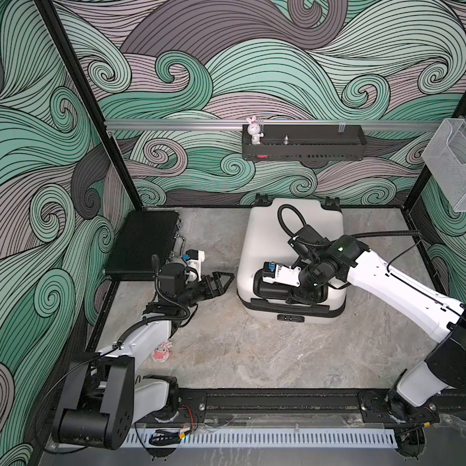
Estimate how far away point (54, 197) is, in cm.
77.6
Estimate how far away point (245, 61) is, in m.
0.836
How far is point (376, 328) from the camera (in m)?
0.891
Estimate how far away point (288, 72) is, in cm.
85.9
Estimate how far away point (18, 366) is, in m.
0.656
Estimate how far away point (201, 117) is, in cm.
96.2
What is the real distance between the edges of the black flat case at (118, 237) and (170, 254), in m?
0.227
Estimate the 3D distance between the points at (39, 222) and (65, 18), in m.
0.549
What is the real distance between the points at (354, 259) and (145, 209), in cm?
100.8
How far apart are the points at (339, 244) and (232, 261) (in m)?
0.561
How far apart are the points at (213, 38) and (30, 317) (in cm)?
87.6
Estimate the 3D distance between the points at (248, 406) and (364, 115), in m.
0.975
